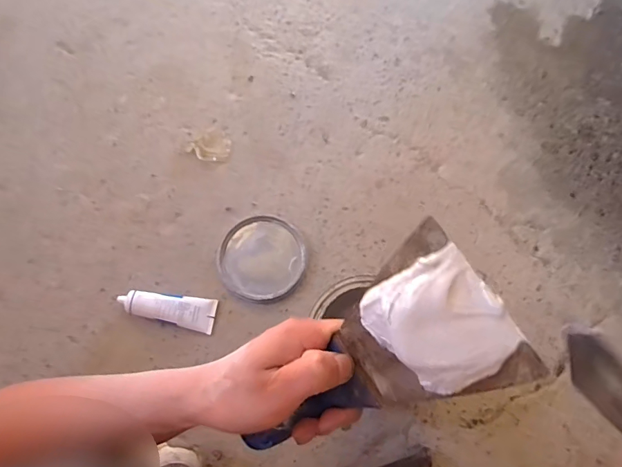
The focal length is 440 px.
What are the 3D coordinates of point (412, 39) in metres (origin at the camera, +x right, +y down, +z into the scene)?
(0.194, -0.369, 0.871)

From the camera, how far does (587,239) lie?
75.9 cm

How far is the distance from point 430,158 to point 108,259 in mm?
578

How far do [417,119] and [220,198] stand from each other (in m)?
0.382

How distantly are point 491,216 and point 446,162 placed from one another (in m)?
0.121

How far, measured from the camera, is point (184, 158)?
763mm

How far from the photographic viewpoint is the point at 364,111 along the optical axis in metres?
0.812

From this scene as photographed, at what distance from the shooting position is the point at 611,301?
72.3cm

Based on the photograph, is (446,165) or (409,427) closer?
(409,427)

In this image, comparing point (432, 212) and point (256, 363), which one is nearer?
point (256, 363)

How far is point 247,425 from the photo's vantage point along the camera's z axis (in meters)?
0.258

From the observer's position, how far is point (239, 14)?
0.876 meters

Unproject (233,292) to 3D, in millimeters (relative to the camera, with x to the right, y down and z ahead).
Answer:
(-123, 95, 688)

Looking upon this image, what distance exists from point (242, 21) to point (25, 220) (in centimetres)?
54.0

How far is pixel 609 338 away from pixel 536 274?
0.146 m

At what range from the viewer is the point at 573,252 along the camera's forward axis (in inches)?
29.53

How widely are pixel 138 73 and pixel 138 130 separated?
0.119m

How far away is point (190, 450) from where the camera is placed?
0.592m

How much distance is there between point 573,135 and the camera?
82.5 cm

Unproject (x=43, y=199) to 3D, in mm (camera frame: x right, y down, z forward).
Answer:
(-462, -58, 744)

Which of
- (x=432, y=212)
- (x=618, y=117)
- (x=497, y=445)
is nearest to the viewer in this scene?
(x=497, y=445)

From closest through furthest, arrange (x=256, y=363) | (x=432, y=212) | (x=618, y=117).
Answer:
(x=256, y=363), (x=432, y=212), (x=618, y=117)

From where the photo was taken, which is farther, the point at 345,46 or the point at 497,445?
the point at 345,46
